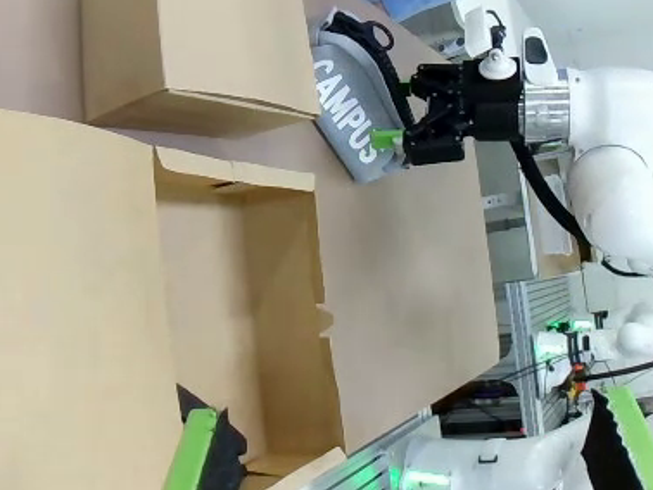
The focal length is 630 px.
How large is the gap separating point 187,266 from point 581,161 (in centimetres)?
41.6

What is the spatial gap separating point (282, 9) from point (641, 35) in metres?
3.875

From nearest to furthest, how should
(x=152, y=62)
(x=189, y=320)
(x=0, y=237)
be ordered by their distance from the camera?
(x=0, y=237)
(x=152, y=62)
(x=189, y=320)

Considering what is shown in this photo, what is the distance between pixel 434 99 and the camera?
68.9 cm

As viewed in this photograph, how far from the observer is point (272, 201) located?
54.1 centimetres

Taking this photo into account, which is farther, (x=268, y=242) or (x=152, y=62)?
(x=268, y=242)

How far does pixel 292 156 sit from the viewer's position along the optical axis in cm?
65.6

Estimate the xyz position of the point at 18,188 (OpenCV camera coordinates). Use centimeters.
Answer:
(-13.7, -2.5, 25.5)

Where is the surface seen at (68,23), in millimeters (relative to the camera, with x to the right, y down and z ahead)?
(-191, -161, 414)

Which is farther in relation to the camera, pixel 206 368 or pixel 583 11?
pixel 583 11

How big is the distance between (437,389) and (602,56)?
3543 mm

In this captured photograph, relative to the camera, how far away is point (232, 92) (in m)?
0.433

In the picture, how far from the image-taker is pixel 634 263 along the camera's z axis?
56.6cm

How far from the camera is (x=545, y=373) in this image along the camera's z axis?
2.067 metres

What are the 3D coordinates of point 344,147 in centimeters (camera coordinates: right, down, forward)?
(2.0, -11.4, 72.9)

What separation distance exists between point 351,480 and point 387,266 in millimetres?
356

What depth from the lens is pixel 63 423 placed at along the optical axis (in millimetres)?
257

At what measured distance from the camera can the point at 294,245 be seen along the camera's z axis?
0.532 metres

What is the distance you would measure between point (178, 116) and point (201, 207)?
9.8cm

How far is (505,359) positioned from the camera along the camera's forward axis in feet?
6.780

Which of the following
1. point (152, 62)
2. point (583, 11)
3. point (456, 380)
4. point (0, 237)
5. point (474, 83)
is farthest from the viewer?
point (583, 11)

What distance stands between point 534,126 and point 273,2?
1.027ft

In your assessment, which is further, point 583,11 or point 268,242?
point 583,11
